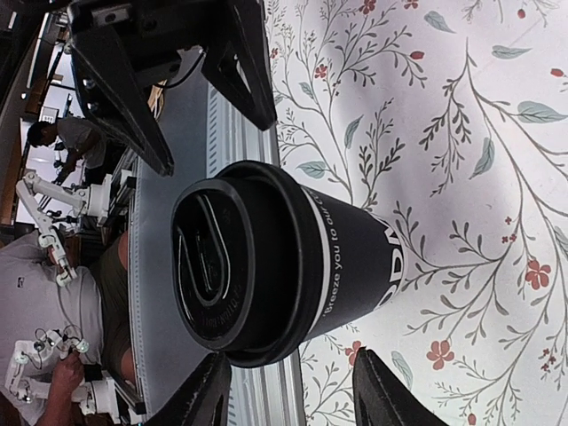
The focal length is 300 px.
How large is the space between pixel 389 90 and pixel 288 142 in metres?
0.108

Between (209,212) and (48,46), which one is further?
(48,46)

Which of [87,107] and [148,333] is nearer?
[87,107]

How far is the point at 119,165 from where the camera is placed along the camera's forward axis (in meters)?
0.796

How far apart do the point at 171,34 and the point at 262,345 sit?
0.561 feet

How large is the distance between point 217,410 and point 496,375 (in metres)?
0.148

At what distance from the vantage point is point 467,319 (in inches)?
5.64

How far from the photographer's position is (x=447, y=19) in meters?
0.165

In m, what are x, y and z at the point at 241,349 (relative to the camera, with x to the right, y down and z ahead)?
(-0.017, 0.054, 0.109)

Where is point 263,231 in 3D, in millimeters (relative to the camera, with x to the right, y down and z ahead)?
(-7, 7, 97)

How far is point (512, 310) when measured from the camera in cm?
12.5

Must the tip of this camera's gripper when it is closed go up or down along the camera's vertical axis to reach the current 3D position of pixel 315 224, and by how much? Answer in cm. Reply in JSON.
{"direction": "up", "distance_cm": 4.7}

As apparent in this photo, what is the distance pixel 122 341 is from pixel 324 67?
0.885 meters

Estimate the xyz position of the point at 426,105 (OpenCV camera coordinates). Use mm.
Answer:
(94, -70, 178)

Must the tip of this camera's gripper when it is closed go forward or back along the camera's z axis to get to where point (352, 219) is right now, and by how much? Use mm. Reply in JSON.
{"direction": "forward", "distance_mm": 43}

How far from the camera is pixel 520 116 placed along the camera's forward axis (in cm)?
13.1

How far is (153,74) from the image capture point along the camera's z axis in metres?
0.168

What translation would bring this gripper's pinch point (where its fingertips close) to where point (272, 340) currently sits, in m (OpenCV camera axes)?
(-0.006, -0.004, 0.012)

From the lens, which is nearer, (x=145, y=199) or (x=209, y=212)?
(x=209, y=212)

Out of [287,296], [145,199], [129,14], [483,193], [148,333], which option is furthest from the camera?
[145,199]

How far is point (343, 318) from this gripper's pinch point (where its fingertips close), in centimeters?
4.4

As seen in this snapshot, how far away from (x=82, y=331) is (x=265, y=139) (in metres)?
0.954

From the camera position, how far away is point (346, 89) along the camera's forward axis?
0.232 meters

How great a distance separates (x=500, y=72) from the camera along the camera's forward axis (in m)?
0.139

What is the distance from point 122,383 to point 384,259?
33.93 inches

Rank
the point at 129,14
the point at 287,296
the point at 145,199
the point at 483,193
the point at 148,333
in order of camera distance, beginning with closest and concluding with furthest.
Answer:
the point at 287,296 < the point at 129,14 < the point at 483,193 < the point at 148,333 < the point at 145,199

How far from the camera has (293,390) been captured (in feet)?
0.760
